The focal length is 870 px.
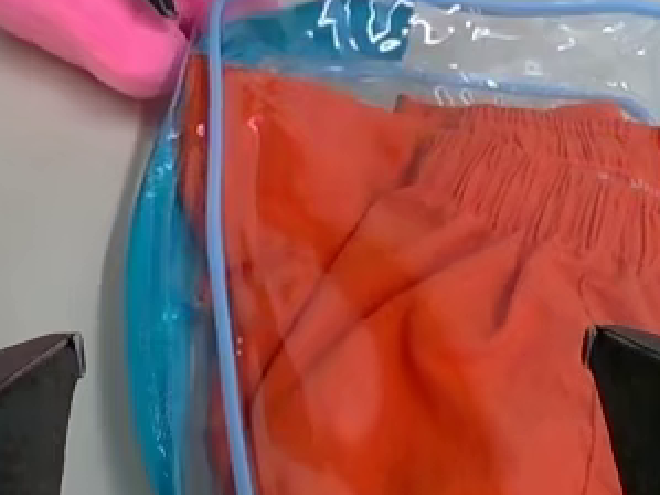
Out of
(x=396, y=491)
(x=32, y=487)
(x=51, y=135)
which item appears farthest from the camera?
(x=51, y=135)

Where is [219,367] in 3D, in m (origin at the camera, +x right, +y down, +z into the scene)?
(-0.025, 0.027, 0.194)

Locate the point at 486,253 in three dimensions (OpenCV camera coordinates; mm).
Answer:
(41, 2, 233)

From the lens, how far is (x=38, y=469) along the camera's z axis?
0.277 feet

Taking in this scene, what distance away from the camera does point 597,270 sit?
24.1cm

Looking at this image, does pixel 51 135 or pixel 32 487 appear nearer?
pixel 32 487

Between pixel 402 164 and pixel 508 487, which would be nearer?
pixel 508 487

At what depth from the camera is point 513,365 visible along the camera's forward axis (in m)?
0.209

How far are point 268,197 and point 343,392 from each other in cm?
6.1

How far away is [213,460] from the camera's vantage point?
0.185 metres

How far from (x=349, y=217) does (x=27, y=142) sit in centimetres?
9.6

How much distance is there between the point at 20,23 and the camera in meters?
0.246

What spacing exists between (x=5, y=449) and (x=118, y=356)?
141 mm

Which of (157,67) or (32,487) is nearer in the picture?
(32,487)

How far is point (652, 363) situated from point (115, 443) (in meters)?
0.145

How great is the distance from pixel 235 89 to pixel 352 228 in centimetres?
5.4

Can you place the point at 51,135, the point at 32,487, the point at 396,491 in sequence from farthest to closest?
the point at 51,135, the point at 396,491, the point at 32,487

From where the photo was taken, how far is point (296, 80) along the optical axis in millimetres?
262

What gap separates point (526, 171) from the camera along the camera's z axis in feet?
0.852

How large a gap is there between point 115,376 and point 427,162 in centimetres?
10.8

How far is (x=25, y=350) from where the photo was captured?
9.4 centimetres

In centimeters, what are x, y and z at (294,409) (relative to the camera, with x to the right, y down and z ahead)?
(-0.8, 3.6, 19.1)

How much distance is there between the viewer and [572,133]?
277 millimetres
